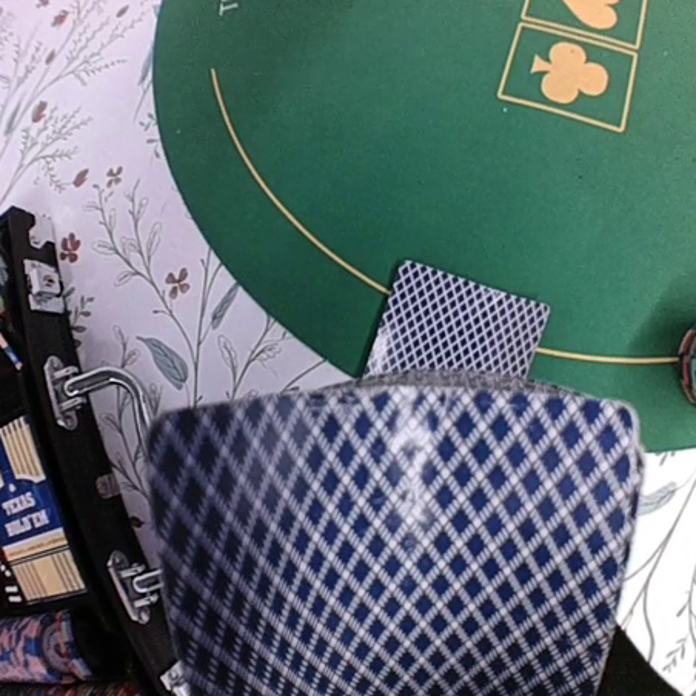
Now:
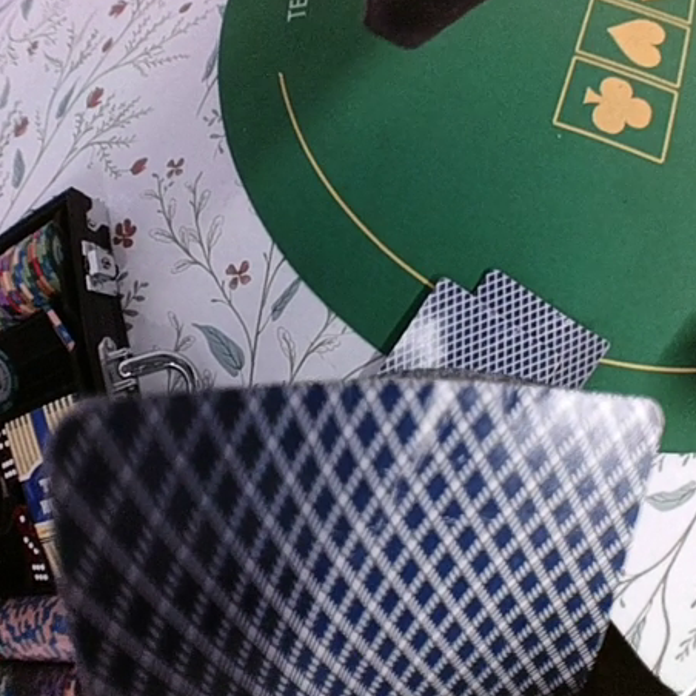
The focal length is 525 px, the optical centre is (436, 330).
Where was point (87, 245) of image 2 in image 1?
[29, 264]
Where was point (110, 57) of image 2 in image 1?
[52, 69]
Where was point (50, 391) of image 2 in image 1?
[5, 414]
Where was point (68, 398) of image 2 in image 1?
[20, 420]
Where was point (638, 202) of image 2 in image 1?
[596, 176]
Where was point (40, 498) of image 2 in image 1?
[5, 521]
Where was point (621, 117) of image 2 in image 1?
[574, 85]
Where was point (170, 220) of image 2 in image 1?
[111, 232]
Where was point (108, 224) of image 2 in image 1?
[54, 239]
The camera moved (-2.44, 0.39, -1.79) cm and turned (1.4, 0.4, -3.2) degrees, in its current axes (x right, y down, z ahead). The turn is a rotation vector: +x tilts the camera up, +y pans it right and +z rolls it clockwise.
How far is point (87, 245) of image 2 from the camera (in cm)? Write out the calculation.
In image 1: (29, 264)
Lens distortion: too large to triangulate
Depth ≈ 22.0 cm
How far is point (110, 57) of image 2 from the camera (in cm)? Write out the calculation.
In image 1: (52, 69)
Lens distortion: too large to triangulate
Depth ≈ 26.3 cm
